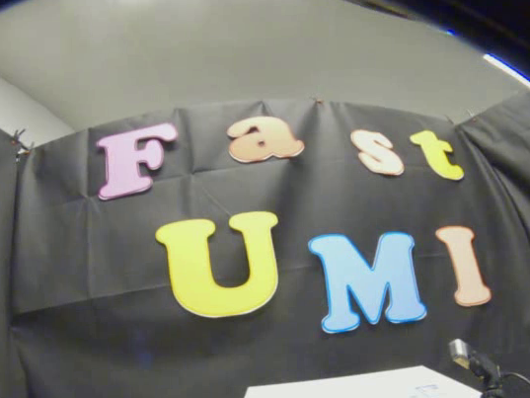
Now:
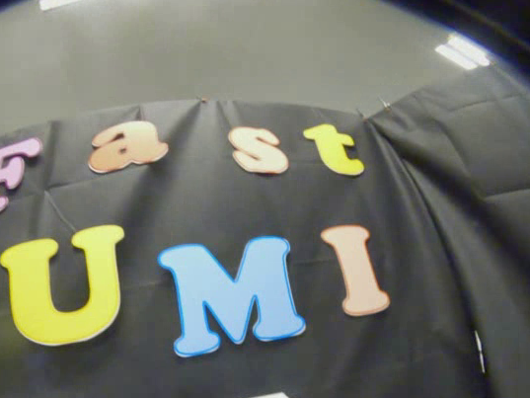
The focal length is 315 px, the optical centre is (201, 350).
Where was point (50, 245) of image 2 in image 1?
[207, 225]
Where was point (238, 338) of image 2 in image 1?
[374, 319]
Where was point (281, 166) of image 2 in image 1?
[399, 169]
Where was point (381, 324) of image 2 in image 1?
[483, 315]
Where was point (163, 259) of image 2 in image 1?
[313, 245]
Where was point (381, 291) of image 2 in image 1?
[484, 286]
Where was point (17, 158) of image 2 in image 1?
[153, 141]
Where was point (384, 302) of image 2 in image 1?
[487, 296]
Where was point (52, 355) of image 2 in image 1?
[205, 328]
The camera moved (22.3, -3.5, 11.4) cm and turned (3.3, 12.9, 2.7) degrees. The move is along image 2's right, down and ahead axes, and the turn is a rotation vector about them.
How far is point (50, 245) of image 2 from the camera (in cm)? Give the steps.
Same point in image 1: (207, 225)
Lens distortion: too large to triangulate
Depth ~ 77.9 cm
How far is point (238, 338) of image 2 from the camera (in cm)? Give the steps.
Same point in image 1: (374, 319)
Lens distortion: too large to triangulate
Depth ~ 85.2 cm
